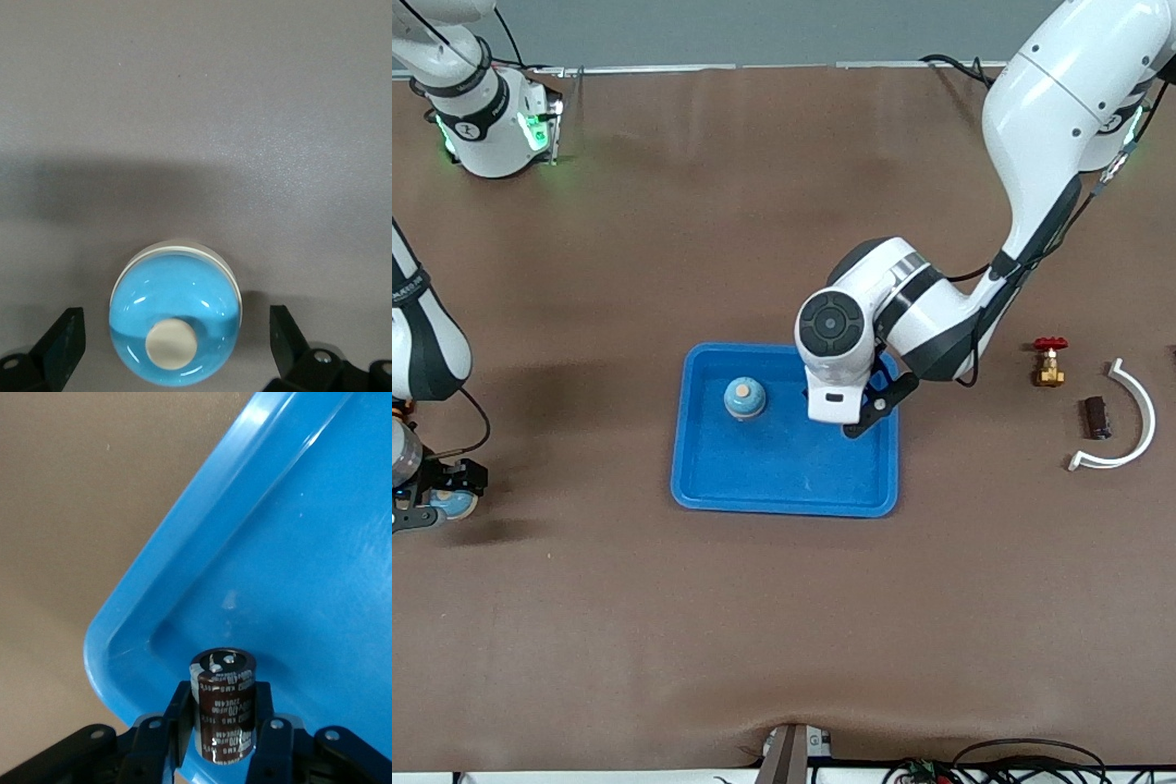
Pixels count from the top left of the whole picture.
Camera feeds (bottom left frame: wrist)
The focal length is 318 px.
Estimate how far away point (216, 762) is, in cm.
14.5
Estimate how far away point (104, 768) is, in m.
0.10
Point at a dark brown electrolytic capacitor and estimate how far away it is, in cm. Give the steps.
Position in the image: (223, 707)
Endpoints: (222, 648), (223, 764)
Apparent size = √((223 − 222)² + (764 − 648)²) = 116 px
Actual size ≈ 5.3 cm
Depth = focal length × actual size ÷ apparent size = 318 × 5.3 ÷ 116 = 14.5 cm
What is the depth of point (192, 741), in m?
0.17
